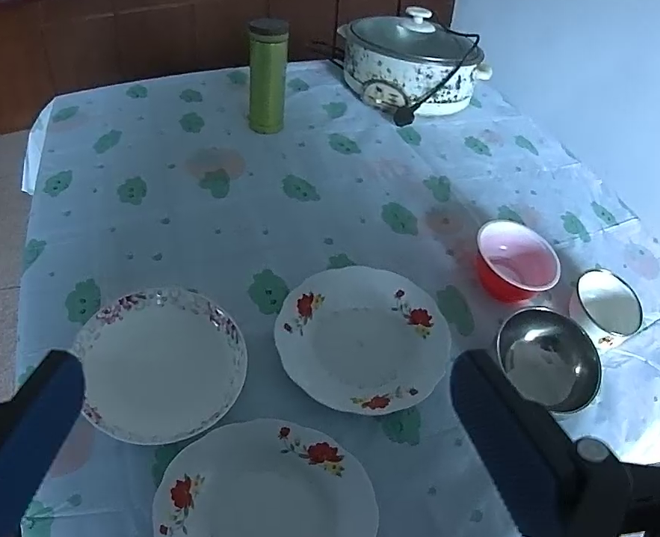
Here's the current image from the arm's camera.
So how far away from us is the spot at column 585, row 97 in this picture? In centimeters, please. 177.7 cm from the camera.
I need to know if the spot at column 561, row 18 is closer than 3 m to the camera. Yes
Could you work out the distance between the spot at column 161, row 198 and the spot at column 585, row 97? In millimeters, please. Around 1976 mm.
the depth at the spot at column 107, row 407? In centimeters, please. 38.5 cm, roughly.
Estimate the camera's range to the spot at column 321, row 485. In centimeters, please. Close to 35.9 cm.
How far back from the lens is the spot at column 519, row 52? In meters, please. Looks like 2.080 m.
